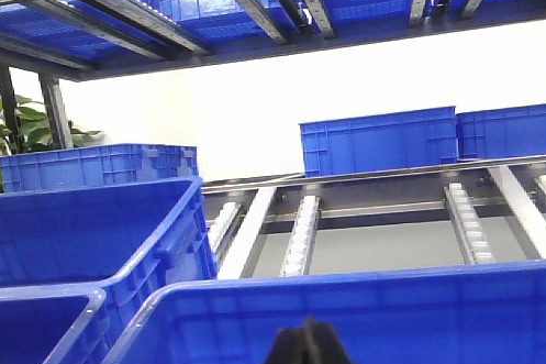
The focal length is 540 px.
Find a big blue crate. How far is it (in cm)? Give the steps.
Pixel: (401, 140)
Endpoints: (303, 151), (454, 134)
Size in pixels = sqrt((454 - 303)**2 + (151 - 134)**2) = 152 px
Real size ~ 42.3 cm
Distance = focal length * real size / size in pixels = 540 * 42.3 / 152 = 150.3 cm
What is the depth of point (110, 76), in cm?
225.9
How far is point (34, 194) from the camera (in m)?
0.885
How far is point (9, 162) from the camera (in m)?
1.625
